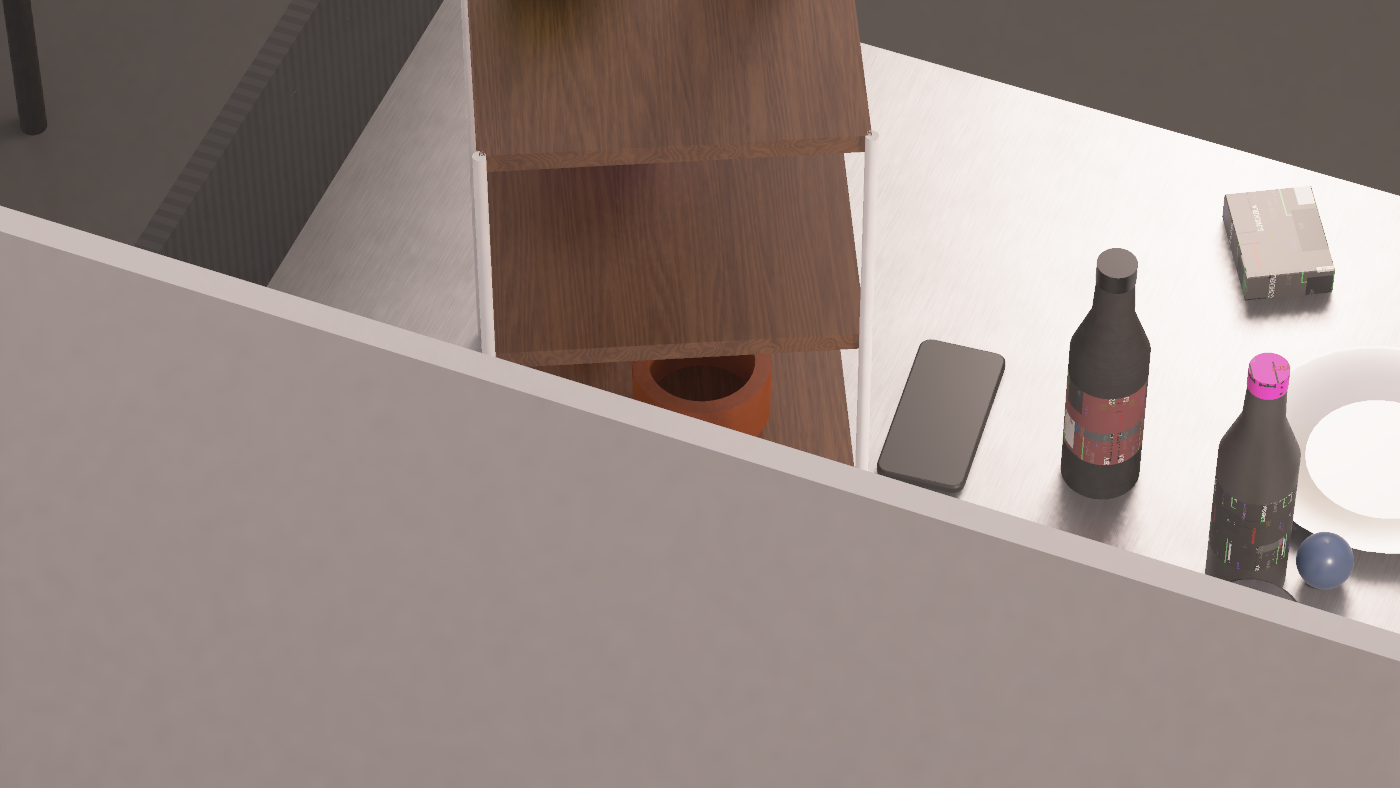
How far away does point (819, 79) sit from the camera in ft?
11.483

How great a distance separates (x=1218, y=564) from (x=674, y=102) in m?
0.690

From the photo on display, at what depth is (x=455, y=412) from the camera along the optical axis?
133.18 inches

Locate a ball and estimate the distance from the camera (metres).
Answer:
[1325,560], 3.948 metres

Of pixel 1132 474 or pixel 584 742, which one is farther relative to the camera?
pixel 1132 474

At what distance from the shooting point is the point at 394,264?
419.6 centimetres

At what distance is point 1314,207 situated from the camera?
419.6cm

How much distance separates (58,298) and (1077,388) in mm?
856

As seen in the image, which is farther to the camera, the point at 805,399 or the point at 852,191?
the point at 852,191

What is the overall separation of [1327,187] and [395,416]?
1.100m

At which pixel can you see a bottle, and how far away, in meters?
(1256, 481), 3.865 meters

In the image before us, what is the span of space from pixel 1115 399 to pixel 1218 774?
647 mm

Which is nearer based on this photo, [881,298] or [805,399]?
[805,399]

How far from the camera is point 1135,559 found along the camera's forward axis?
3251mm

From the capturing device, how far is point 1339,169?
5470 mm

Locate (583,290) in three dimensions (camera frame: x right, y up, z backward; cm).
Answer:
(-7.9, 7.0, -363.8)

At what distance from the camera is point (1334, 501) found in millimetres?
4030

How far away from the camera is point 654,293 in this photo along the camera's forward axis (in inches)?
143.15

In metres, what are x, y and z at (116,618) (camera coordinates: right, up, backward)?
(-0.403, -0.155, -3.702)
